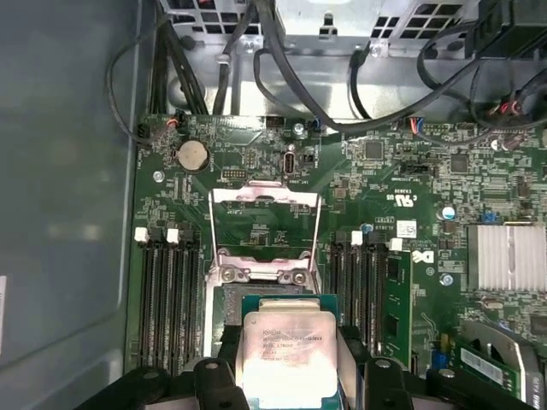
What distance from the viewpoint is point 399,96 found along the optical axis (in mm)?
247

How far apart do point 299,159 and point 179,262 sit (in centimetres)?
10.5

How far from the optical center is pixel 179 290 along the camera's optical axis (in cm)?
22.3

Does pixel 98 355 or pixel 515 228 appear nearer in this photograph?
pixel 98 355

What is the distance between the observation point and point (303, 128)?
0.759ft

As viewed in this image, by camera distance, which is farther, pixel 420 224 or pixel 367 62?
pixel 367 62

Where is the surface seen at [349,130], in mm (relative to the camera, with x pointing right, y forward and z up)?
(50, 220, 51)

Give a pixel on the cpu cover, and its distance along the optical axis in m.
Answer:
(267, 190), 0.225 m

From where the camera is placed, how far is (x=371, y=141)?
0.231 metres

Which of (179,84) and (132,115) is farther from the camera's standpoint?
(179,84)

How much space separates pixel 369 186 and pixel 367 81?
0.266 feet

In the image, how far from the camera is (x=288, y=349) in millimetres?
154

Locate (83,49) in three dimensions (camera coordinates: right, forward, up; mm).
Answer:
(-95, 169, 80)

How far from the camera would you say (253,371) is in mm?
152

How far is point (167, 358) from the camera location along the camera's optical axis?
21.9 cm

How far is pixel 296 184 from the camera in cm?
23.0

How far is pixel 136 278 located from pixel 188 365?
12.1cm

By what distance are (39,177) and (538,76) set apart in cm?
28.5
